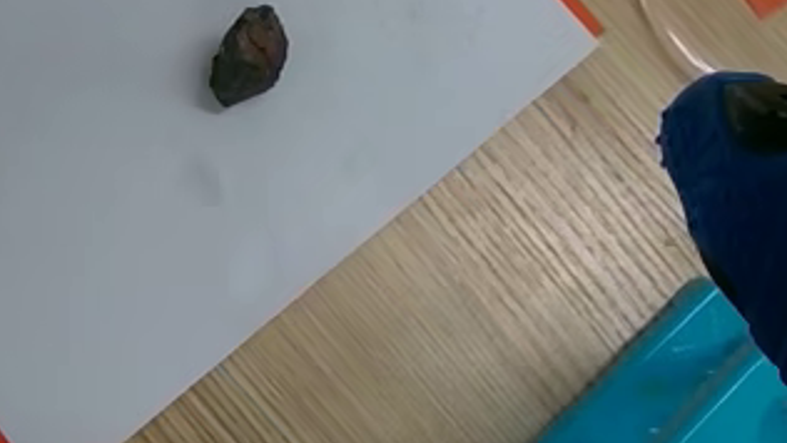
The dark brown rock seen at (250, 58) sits 10.4 inches from the camera.
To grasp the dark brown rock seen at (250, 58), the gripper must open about 0.7 inches.
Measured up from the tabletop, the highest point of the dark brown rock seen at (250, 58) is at 0.8 inches.
